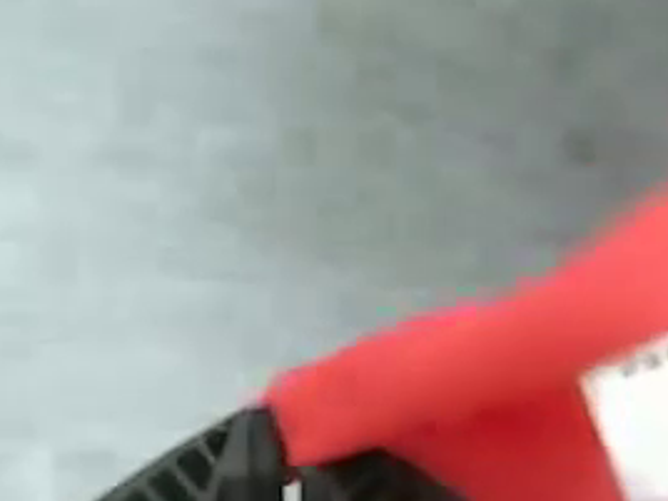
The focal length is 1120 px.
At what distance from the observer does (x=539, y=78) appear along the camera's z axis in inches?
10.87

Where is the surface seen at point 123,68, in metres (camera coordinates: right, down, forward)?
(-0.059, -0.051, 0.319)

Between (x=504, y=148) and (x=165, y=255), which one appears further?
(x=165, y=255)

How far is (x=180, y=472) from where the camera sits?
118 millimetres

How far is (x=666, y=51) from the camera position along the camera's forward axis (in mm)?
266

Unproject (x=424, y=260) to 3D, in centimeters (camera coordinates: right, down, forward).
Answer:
(2.3, 0.3, 28.2)

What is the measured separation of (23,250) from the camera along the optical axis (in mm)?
325

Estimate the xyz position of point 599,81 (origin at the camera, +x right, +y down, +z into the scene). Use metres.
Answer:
(0.064, -0.041, 0.271)

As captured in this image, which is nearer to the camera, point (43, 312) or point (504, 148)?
point (504, 148)

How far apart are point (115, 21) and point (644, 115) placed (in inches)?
5.92

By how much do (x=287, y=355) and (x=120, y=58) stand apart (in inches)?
3.88

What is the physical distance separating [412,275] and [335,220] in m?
0.026

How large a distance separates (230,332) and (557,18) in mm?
116

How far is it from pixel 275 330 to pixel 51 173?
84mm

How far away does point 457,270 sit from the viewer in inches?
10.96

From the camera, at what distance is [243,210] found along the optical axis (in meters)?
0.301

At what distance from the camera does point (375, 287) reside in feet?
0.938

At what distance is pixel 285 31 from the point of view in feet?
0.990

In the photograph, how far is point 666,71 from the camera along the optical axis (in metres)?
0.265

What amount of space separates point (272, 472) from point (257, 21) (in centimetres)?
20.4
